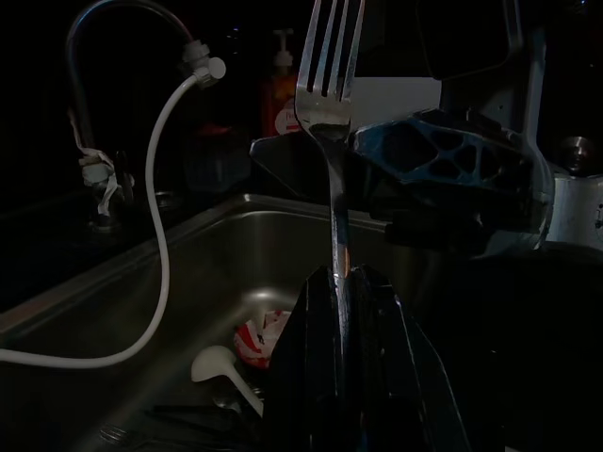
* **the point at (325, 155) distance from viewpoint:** 5 inches
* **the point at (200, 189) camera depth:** 27 inches
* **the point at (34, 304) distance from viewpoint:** 17 inches
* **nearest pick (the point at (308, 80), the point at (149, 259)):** the point at (308, 80)
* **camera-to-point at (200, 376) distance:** 21 inches
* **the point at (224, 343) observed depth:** 24 inches
